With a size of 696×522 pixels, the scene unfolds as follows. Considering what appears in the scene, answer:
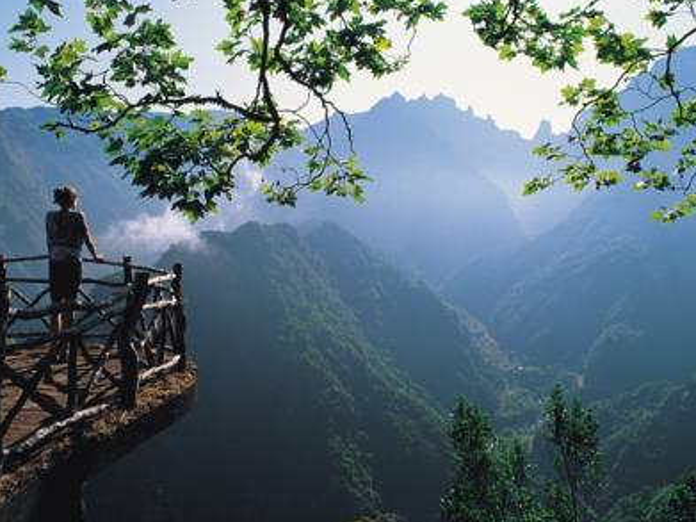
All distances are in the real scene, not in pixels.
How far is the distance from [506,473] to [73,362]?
114 feet

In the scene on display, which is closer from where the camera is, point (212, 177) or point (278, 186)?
point (212, 177)

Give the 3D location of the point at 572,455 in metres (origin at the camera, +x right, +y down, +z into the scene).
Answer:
(13.05, 11.35, 35.21)

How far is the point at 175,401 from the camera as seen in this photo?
8.64 meters

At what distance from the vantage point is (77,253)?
28.8 ft

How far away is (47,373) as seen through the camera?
20.2 feet

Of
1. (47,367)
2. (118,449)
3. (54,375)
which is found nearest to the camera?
(47,367)

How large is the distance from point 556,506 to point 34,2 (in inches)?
1541

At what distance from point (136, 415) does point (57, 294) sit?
108 inches

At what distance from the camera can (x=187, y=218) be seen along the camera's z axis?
598 centimetres

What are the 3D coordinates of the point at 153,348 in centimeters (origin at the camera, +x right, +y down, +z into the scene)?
(-312, 140, 932)

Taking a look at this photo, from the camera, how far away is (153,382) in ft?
29.3

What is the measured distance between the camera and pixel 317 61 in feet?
19.8

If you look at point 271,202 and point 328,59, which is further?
point 271,202

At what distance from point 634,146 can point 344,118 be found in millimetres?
3263

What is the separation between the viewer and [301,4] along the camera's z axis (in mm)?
5632

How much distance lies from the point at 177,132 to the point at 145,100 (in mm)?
431

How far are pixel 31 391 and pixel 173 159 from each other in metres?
2.57

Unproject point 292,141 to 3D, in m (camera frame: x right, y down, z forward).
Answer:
(-0.61, -1.31, 6.47)

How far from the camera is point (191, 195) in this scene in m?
5.94

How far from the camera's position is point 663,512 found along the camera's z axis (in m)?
65.2

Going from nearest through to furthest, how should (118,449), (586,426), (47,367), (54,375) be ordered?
(47,367) → (118,449) → (54,375) → (586,426)

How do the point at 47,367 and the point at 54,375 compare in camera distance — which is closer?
the point at 47,367
